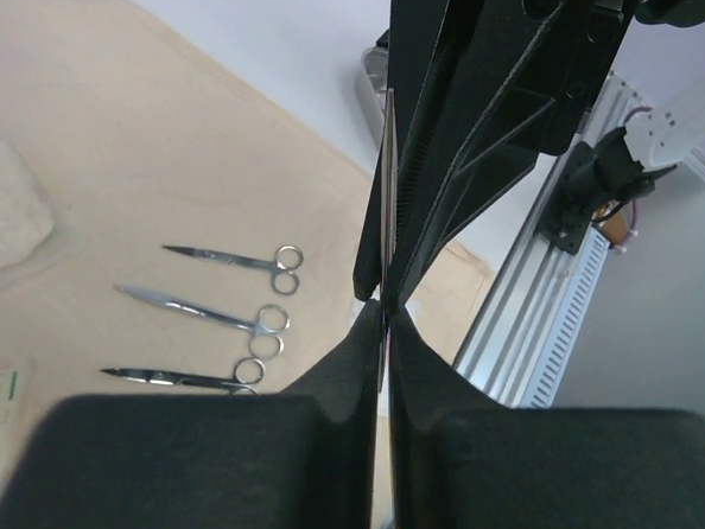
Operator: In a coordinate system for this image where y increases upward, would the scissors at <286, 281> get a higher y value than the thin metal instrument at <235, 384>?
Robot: yes
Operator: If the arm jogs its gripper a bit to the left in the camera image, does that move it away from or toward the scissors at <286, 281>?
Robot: toward
